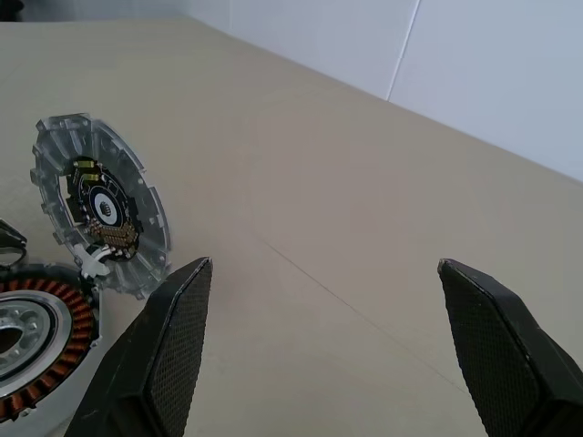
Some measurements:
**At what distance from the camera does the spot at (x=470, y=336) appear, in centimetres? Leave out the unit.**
9

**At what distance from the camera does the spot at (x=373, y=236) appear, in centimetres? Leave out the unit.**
31

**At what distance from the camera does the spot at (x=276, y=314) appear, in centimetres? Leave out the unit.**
23

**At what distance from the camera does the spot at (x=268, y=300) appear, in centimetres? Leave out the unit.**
23

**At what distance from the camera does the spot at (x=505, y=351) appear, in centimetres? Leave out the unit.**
7

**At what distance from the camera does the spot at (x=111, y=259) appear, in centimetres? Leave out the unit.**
18

